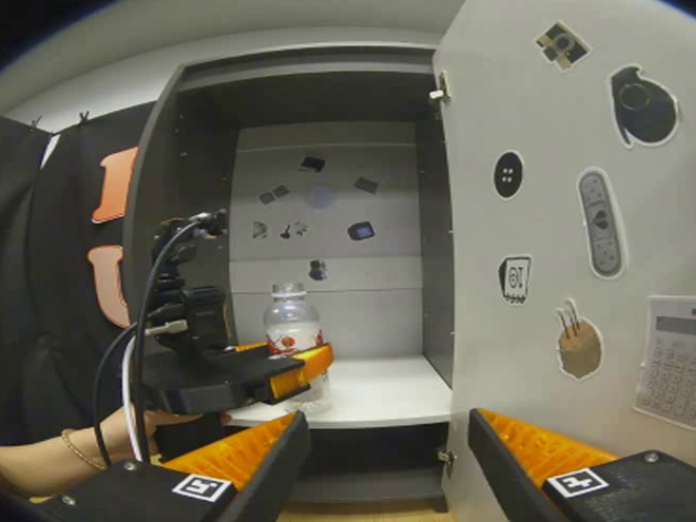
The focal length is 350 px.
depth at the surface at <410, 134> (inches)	29
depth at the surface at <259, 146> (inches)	29
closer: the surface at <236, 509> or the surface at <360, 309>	surface at <236, 509>
